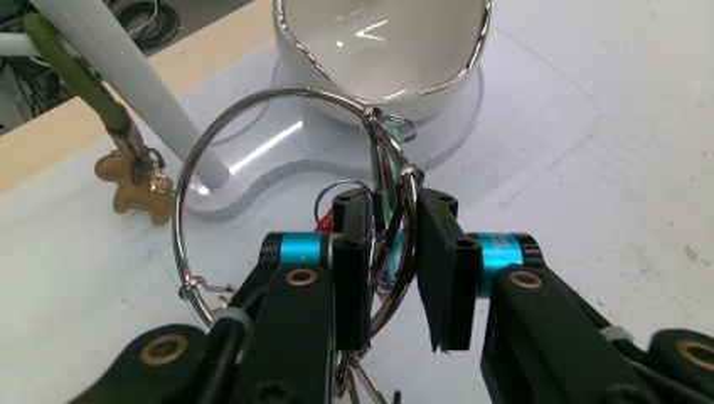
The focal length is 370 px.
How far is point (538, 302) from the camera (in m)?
0.064
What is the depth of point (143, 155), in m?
0.237
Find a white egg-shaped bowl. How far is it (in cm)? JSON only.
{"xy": [388, 51], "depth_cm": 28.3}
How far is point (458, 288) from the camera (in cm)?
7.8
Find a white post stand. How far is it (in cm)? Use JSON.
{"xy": [83, 19], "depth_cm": 13.5}
